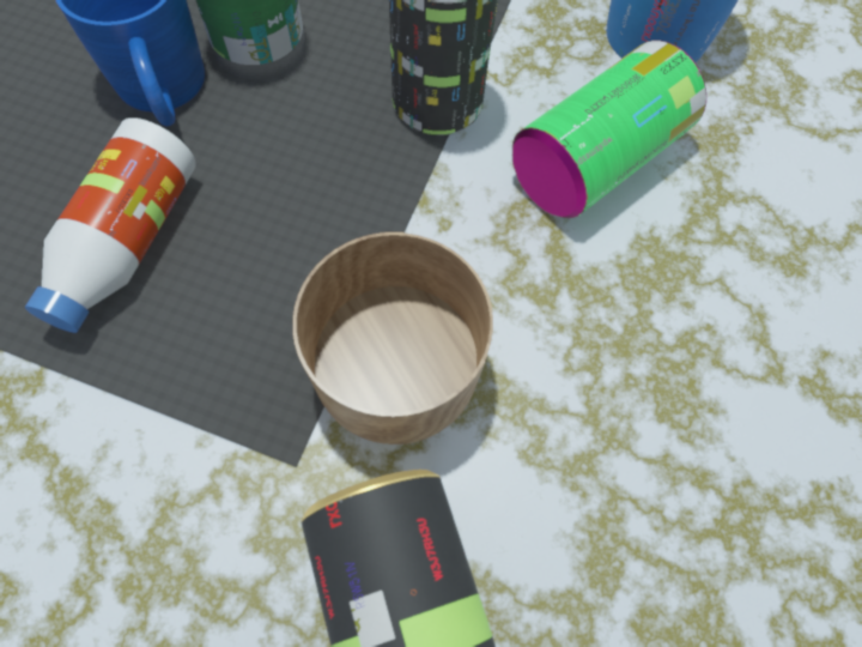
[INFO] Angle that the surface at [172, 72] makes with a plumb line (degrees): 5
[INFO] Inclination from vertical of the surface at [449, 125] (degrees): 0
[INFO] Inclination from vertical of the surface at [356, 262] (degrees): 2
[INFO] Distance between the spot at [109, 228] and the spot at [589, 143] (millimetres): 288
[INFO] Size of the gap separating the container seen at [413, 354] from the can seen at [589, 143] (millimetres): 93
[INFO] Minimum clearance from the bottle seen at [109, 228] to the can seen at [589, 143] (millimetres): 207
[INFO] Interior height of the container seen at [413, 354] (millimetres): 60
